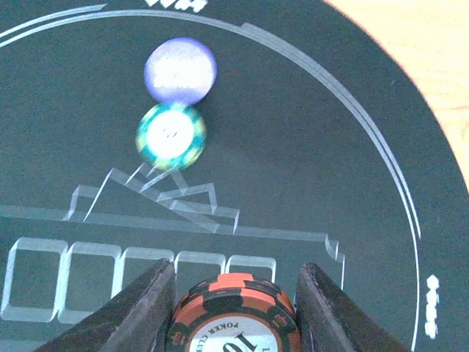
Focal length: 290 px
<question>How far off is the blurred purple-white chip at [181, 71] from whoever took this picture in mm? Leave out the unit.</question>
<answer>197</answer>
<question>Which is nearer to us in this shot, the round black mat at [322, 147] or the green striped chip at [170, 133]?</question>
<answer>green striped chip</answer>
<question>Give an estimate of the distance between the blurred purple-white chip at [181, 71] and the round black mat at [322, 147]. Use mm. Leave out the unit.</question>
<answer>113</answer>
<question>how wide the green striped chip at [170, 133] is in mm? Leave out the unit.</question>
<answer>42</answer>
